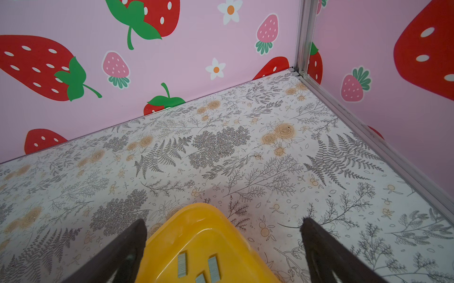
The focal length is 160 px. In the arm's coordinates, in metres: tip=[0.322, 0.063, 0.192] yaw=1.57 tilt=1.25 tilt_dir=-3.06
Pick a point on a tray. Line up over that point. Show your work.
Tray: pixel (196, 220)
Where the gripper would land: (252, 268)
Offset right in the image ≈ -0.077 m
Offset up in the image ≈ 0.055 m
Image right, in the arm's axes = (cos(yaw), sin(yaw)) = (cos(1.57), sin(1.57)) = (0.001, 1.000)
Image up, in the arm's axes = (-sin(yaw), cos(yaw)) = (-1.000, 0.001)
Move = offset right × image right + offset up × image up = -0.077 × (0.001, 1.000) + 0.055 × (-1.000, 0.001) = (-0.055, -0.077) m
Target = tip + move = (0.322, 0.063) + (-0.055, -0.077) = (0.267, -0.014) m
Length of the move = √((-0.055)² + (-0.077)²) = 0.095 m
Lined up already (within 0.02 m)? 0.095 ≥ 0.02, so no
